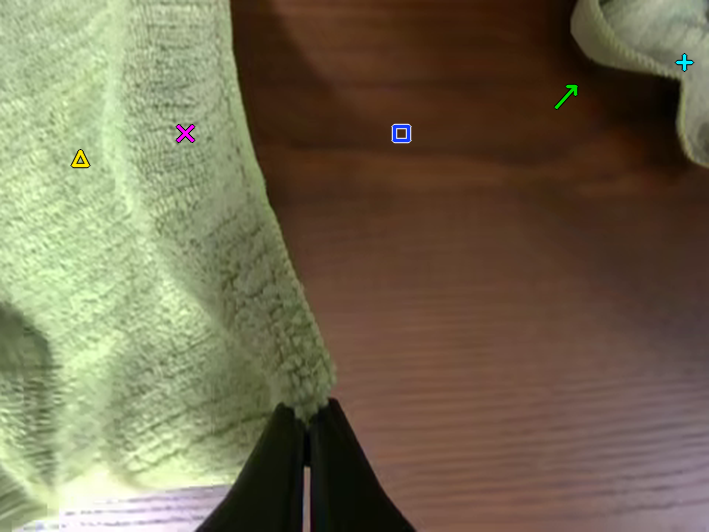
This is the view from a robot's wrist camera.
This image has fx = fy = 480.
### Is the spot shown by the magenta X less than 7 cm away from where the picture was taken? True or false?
false

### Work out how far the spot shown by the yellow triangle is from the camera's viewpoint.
17.2 cm

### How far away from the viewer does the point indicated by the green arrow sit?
23.2 cm

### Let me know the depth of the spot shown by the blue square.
21.4 cm

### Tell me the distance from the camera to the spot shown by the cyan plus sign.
21.3 cm

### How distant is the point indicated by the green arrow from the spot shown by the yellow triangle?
21.9 cm

